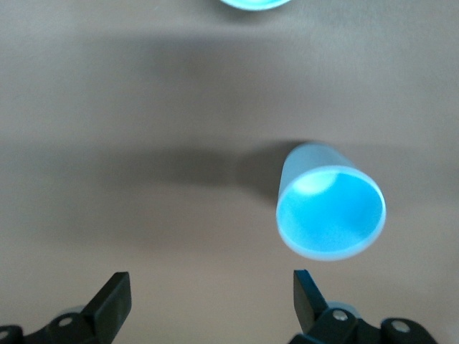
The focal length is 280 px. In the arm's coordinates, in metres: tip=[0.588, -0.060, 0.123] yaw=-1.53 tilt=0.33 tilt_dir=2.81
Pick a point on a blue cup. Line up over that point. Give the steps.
Blue cup: pixel (330, 211)
Going straight down, the gripper lands at: (235, 177)
Gap right in the image ≈ 0.092 m
Gap up in the image ≈ -0.019 m
Image right, in the arm's axes = (cos(yaw), sin(yaw)) = (cos(-1.53), sin(-1.53)) = (0.041, -0.999)
Image up, in the arm's axes = (-sin(yaw), cos(yaw)) = (0.999, 0.041)
Move = gap right × image right + gap up × image up = 0.092 × (0.041, -0.999) + (-0.019) × (0.999, 0.041) = (-0.015, -0.093) m
Target = tip + move = (0.588, -0.060) + (-0.015, -0.093) = (0.573, -0.153) m
Distance to move = √((-0.015)² + (-0.093)²) = 0.094 m
Lined up before moving (within 0.02 m)? 0.094 ≥ 0.02, so no
